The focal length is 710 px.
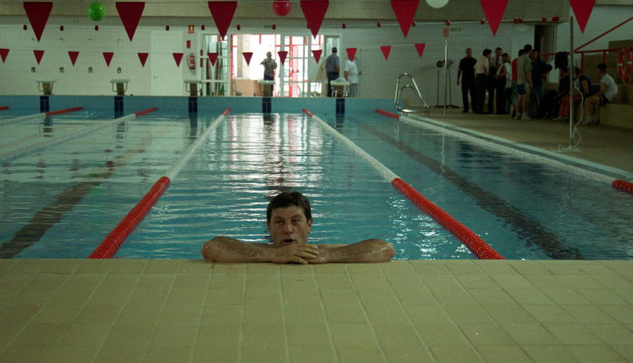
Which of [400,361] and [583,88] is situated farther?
[583,88]

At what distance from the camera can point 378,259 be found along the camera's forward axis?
287 cm

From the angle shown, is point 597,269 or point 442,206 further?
point 442,206

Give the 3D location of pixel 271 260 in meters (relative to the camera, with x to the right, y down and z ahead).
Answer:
(-0.17, 0.31, 2.79)

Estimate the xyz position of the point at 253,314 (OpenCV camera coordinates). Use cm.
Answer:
(-20, 42, 225)

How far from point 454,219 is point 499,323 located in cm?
235

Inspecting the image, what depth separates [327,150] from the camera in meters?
8.52

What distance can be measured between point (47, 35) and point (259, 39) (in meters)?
7.85

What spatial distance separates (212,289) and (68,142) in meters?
7.41

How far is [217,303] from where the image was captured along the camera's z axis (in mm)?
2342

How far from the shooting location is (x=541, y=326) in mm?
2188

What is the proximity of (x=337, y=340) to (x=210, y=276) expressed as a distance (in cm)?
75

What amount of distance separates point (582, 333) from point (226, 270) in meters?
1.28

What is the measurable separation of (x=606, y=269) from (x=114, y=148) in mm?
6839

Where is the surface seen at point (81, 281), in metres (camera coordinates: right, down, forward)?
(-0.84, 0.36, 2.54)

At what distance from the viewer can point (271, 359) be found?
191 centimetres

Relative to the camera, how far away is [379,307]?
91.7 inches

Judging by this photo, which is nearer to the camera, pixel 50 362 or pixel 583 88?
pixel 50 362

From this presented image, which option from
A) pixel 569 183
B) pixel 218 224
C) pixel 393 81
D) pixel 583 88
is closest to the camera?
pixel 218 224

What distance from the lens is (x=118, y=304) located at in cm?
231

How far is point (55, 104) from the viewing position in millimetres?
16781

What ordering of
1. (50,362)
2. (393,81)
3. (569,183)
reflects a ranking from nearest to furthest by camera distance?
1. (50,362)
2. (569,183)
3. (393,81)

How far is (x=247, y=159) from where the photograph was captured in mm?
7641
